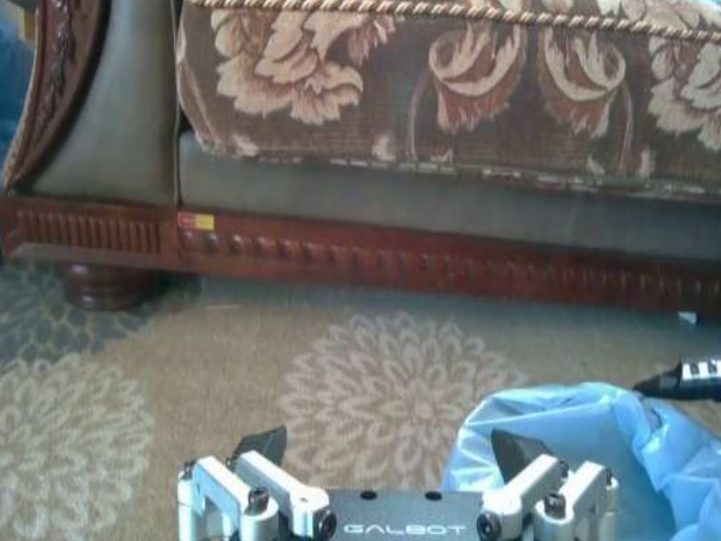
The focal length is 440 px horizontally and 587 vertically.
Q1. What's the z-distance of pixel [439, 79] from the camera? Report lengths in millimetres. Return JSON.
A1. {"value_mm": 601}

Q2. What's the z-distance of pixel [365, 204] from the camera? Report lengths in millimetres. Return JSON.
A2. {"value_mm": 738}

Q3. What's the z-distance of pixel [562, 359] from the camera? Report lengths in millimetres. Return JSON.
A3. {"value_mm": 837}

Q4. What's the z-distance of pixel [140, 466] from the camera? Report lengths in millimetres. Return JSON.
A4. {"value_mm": 557}

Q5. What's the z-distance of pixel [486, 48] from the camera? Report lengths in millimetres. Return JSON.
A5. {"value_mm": 599}

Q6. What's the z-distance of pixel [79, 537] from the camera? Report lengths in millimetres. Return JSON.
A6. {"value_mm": 479}

